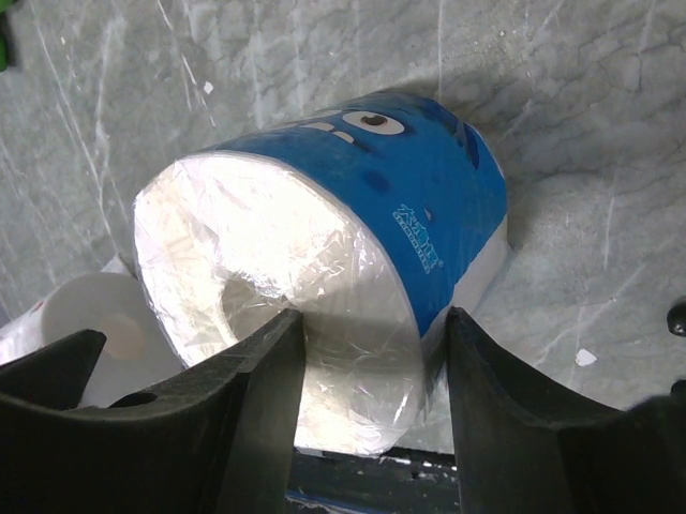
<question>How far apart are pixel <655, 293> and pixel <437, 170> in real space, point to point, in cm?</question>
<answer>Approx. 11.1 centimetres</answer>
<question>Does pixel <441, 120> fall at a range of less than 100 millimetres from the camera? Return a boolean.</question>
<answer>False</answer>
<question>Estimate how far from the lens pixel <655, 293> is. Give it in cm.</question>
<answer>Approx. 17.9 centimetres</answer>
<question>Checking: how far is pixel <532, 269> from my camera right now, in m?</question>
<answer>Approx. 0.205 metres</answer>
